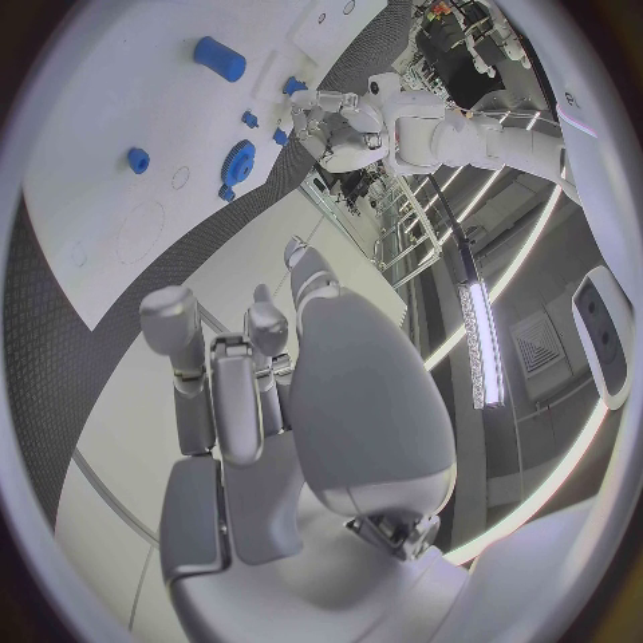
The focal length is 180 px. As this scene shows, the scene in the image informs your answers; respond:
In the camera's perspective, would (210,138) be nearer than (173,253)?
Yes

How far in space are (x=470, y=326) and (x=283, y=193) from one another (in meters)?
0.813

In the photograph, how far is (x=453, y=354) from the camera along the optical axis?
6.753 ft

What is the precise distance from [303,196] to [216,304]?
939 mm

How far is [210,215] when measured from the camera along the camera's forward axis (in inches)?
10.37

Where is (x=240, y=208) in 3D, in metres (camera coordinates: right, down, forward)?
(-0.182, -0.220, 0.383)

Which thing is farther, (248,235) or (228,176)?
(248,235)

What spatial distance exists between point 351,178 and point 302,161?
155.5 cm

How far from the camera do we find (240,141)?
19.3 cm

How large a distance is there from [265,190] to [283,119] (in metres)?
0.232

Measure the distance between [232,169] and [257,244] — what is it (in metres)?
1.003

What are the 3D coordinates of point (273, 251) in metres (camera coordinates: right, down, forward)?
(-0.296, -0.402, 1.224)

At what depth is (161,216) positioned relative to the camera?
0.150 m

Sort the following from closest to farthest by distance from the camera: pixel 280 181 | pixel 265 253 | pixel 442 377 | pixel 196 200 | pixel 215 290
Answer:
pixel 196 200
pixel 280 181
pixel 215 290
pixel 265 253
pixel 442 377

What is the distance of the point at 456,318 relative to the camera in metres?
2.100

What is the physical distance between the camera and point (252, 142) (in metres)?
0.220

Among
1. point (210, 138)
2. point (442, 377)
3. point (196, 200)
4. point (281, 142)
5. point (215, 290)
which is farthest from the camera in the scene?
point (442, 377)

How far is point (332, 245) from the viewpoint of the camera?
1.292 metres

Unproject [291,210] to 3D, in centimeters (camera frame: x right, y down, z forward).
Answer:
(-18.6, -67.7, 127.4)

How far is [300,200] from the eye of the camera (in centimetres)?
131.0

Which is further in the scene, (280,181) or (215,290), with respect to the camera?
(215,290)

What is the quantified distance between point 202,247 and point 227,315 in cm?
73.6

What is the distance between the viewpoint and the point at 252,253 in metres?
1.121
